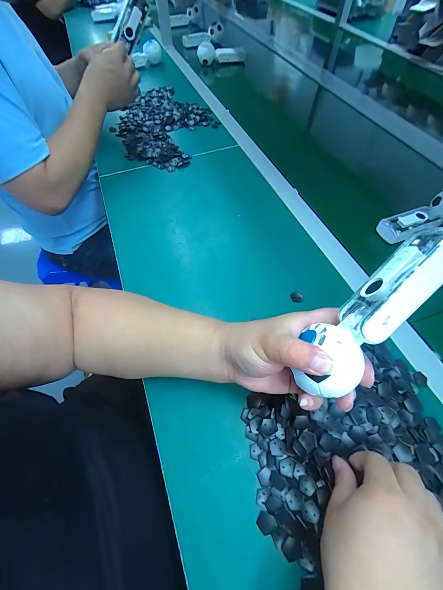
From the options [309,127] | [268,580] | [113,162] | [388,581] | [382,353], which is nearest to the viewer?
[388,581]

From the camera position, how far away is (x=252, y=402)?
0.33 m

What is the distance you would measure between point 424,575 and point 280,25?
2.56 m

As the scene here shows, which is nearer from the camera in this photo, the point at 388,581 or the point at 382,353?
the point at 388,581

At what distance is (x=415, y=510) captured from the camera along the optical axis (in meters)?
0.21

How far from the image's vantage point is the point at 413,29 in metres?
0.90

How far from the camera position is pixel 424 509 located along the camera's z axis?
21.1 centimetres

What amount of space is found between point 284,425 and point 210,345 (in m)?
0.14

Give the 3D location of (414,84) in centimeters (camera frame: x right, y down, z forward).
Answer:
(72.2, -78.9, 95.1)

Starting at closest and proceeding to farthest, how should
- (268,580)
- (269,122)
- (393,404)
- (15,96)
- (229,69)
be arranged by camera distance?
(268,580), (393,404), (15,96), (229,69), (269,122)

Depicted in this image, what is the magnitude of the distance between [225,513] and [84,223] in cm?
70.2

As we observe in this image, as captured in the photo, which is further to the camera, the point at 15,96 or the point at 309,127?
the point at 309,127

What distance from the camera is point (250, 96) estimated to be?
41.80 inches

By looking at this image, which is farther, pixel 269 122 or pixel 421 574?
pixel 269 122

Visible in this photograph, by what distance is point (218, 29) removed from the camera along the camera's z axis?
0.95 metres

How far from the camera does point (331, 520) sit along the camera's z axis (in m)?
0.23

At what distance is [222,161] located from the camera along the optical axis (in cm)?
59.6

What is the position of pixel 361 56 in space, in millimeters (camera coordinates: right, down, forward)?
(805, -1375, 1464)

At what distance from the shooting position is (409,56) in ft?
2.96

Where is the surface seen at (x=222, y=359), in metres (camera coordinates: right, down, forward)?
(0.001, 0.067, 0.264)

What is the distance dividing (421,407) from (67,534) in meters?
0.39

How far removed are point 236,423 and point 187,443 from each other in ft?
0.21

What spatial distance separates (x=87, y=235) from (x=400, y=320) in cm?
74.1
